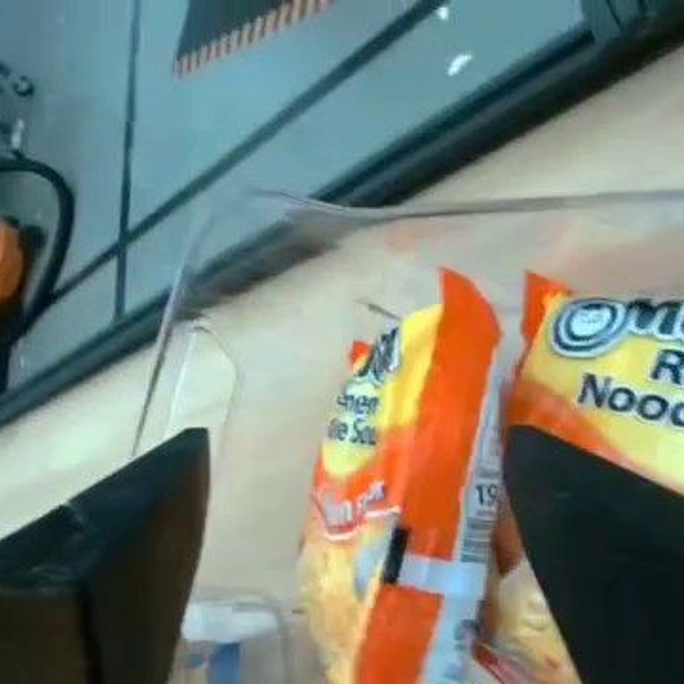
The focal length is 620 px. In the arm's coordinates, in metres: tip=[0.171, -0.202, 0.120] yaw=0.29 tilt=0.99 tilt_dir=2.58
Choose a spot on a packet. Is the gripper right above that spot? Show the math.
Packet: at (396, 542)
Going straight down, the gripper lands at: (453, 465)
Gap right in the image ≈ -0.013 m
Gap up in the image ≈ -0.016 m
Image right, in the arm's axes = (cos(yaw), sin(yaw)) = (cos(0.29), sin(0.29)) = (0.958, 0.286)
Image up, in the arm's axes = (-sin(yaw), cos(yaw)) = (-0.286, 0.958)
Move = gap right × image right + gap up × image up = -0.013 × (0.958, 0.286) + (-0.016) × (-0.286, 0.958) = (-0.008, -0.019) m
New position = tip + move = (0.171, -0.202) + (-0.008, -0.019) = (0.163, -0.221) m
Length of the move = √((-0.008)² + (-0.019)²) = 0.021 m
Lined up (within 0.02 m)? 0.021 ≥ 0.02, so no
